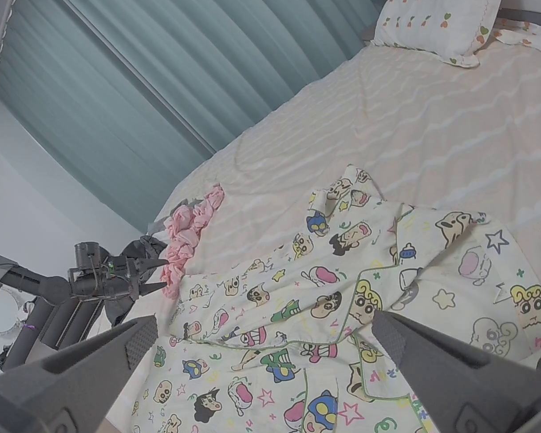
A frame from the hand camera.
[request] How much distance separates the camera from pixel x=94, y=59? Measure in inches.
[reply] About 48.7 in from the camera.
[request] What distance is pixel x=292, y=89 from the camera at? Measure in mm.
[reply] 1375 mm from the camera.
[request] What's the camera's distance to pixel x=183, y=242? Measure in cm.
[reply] I'd estimate 68.9 cm.
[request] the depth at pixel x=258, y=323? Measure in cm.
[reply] It's about 32.9 cm away.
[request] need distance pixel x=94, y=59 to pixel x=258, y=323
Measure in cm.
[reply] Roughly 210.3 cm.
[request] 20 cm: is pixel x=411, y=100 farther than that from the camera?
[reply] Yes
